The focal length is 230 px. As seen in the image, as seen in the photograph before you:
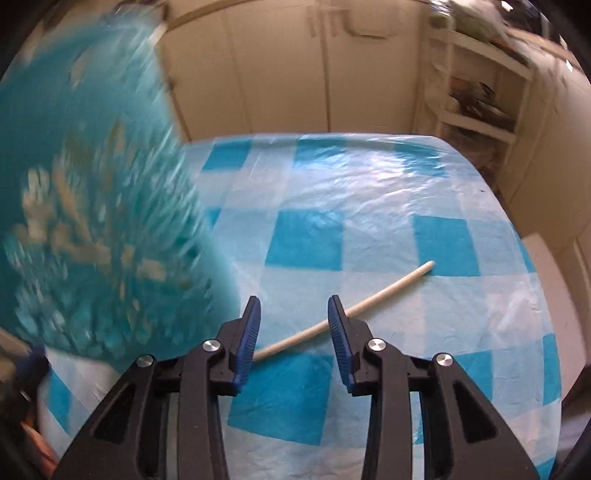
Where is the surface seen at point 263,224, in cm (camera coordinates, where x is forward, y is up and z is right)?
(17.3, 1.8, -2.4)

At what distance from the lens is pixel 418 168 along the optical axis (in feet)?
0.62

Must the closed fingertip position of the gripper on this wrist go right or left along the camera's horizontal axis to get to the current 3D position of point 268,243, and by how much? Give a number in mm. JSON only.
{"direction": "left", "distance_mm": 20}

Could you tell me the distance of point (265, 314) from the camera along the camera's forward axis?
132mm

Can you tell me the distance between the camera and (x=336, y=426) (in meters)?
0.09

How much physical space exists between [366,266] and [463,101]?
0.77 meters

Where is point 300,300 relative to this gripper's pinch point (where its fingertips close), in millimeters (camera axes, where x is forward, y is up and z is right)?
(6, 5, 2)

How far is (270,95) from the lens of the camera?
0.81 meters

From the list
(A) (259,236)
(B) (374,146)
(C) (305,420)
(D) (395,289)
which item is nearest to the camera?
(C) (305,420)

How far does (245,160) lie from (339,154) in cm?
9.8

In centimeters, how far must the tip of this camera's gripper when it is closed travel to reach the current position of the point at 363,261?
5.4

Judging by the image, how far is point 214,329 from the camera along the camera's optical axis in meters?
0.11

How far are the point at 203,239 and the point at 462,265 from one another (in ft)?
0.53

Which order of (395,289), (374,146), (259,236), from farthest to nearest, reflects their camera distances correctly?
(374,146)
(259,236)
(395,289)

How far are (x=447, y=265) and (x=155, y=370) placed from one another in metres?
0.17

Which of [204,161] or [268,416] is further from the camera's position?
[204,161]

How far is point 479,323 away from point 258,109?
3.477ft

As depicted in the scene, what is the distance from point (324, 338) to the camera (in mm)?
119

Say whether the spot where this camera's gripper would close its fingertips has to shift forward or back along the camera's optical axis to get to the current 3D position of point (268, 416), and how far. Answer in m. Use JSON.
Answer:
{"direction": "back", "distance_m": 0.033}

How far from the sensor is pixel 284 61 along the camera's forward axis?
669mm

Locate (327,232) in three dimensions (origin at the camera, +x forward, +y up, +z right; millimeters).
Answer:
(161, 10, 23)

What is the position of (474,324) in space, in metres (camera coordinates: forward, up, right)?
(0.105, -0.049, 0.114)

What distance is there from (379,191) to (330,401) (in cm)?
16.0

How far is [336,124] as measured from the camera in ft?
2.91

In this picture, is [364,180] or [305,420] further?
[364,180]

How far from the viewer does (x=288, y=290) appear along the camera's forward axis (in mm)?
140

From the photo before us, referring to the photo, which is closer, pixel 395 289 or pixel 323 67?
pixel 395 289
